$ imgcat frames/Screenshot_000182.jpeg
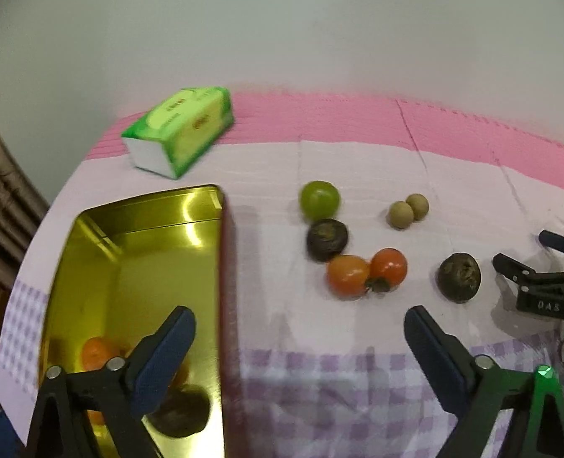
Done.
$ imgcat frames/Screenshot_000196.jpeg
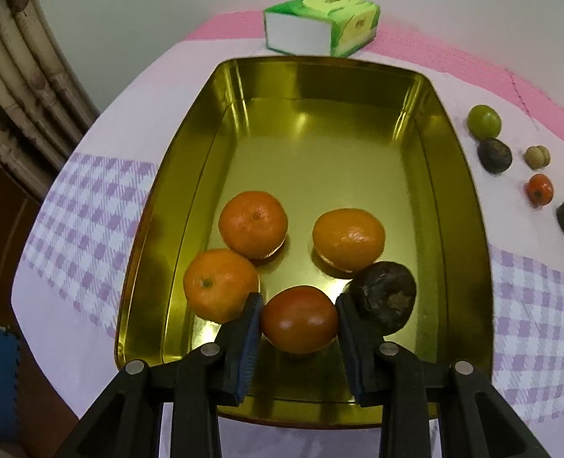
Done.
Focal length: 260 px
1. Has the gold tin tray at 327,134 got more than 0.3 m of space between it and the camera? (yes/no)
No
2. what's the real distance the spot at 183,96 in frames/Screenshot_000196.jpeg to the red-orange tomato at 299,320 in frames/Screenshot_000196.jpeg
0.258 m
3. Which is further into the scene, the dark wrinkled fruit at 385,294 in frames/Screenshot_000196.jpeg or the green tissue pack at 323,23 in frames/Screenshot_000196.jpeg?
The green tissue pack
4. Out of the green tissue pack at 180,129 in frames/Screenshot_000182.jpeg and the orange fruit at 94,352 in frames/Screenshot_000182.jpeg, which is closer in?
The orange fruit
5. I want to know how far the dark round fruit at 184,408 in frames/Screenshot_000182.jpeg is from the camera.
0.148 m
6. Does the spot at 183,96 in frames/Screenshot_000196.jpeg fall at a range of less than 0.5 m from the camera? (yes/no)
Yes
